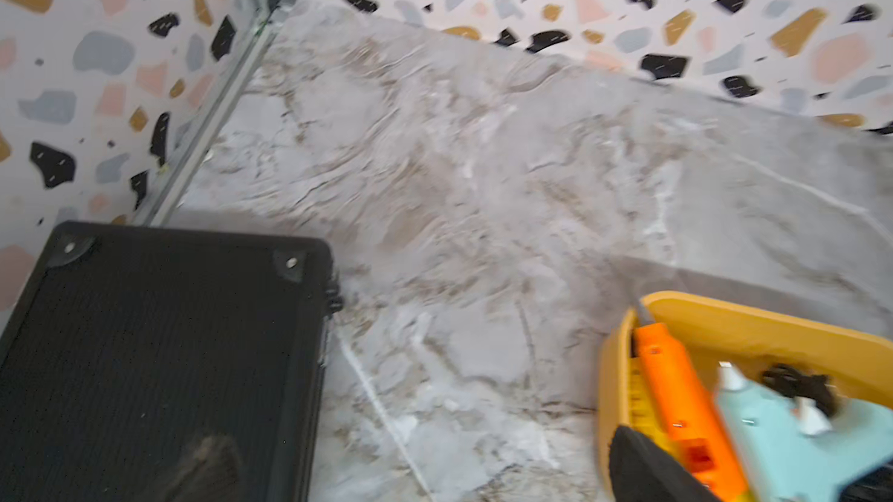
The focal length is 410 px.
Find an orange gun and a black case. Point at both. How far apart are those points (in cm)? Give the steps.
Orange gun: at (691, 422), depth ≈ 26.0 cm
Black case: at (162, 343), depth ≈ 26.7 cm
Offset in the image plane ≈ 34.5 cm
Depth offset = 26.7 - 26.0 = 0.7 cm
Total distance = √(offset in the image plane² + depth offset²) = √(34.5² + 0.7²) = 34.5 cm
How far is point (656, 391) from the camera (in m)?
0.28
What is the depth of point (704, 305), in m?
0.31
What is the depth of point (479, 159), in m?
0.43
